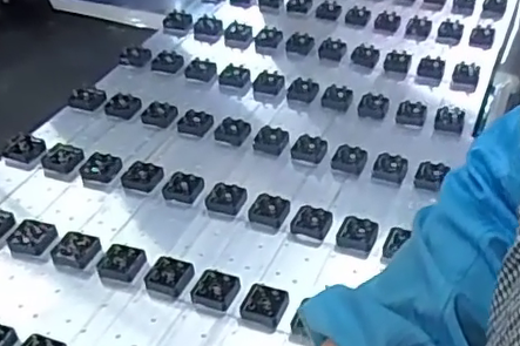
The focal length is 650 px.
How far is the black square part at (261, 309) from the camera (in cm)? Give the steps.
Edges: (244, 298), (283, 313)
True size ≈ 3.8 cm
Size in the image = √((283 - 244)² + (313 - 298)²) = 42 px
Distance = focal length · true size / size in the image = 650 · 3.8 / 42 = 58.8 cm
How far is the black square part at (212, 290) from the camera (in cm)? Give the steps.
Edges: (195, 283), (235, 296)
True size ≈ 3.9 cm
Size in the image = √((235 - 195)² + (296 - 283)²) = 42 px
Distance = focal length · true size / size in the image = 650 · 3.9 / 42 = 60.4 cm
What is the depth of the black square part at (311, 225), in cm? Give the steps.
Edges: (293, 218), (330, 228)
True size ≈ 4.0 cm
Size in the image = √((330 - 293)² + (228 - 218)²) = 38 px
Distance = focal length · true size / size in the image = 650 · 4.0 / 38 = 68.4 cm
